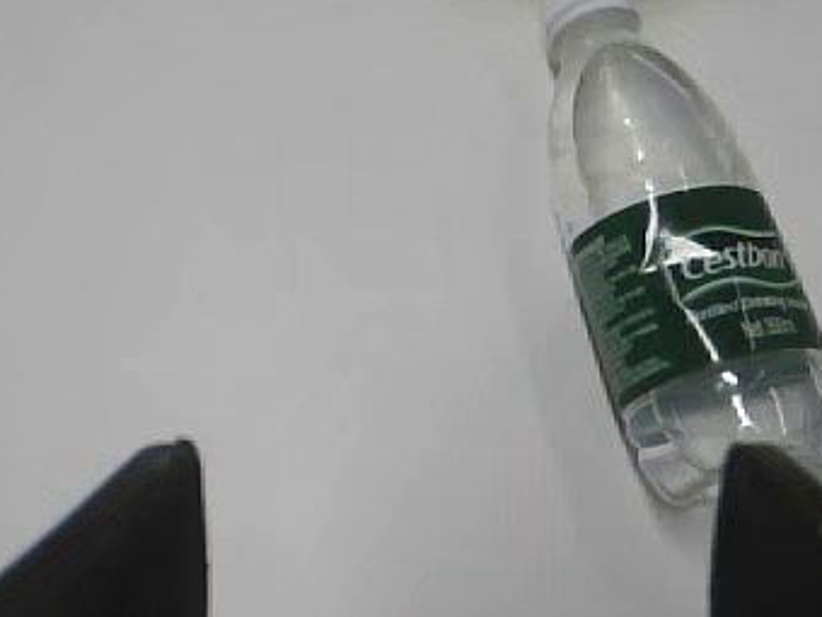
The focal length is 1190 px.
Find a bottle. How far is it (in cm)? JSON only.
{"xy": [707, 339], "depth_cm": 32.5}
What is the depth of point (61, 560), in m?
0.093
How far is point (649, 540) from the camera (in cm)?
34.9
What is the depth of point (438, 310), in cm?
38.6
